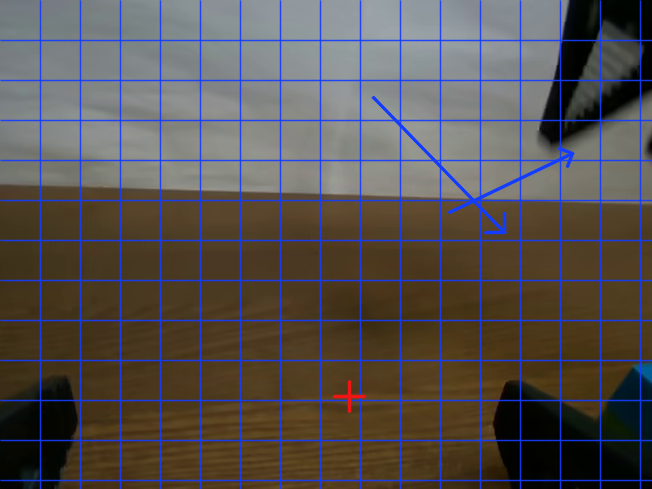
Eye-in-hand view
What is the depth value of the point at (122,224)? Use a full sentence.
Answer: The point at (122,224) appears at a camera distance of 49.6 cm.
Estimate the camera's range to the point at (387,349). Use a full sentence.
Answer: The photo places the point at (387,349) at a depth of 39.6 cm.
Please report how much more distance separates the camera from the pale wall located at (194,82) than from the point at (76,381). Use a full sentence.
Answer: The extra depth of the pale wall located at (194,82) over the point at (76,381) is 25.3 cm.
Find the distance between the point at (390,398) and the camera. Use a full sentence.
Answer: The distance between the lens and the point at (390,398) is 34.5 cm.
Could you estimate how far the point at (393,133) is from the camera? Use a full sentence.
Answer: The range from the camera to the point at (393,133) is 67.5 cm.
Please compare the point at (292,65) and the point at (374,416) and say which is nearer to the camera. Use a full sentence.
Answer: Looking at the point at (292,65) and the point at (374,416), what sits nearer the lens is the point at (374,416).
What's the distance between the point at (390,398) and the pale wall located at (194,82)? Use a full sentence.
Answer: The direct distance between the point at (390,398) and the pale wall located at (194,82) works out to 44.2 cm.
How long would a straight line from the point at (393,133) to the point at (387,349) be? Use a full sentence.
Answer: As the crow flies, the point at (393,133) to the point at (387,349) is 38.3 cm.
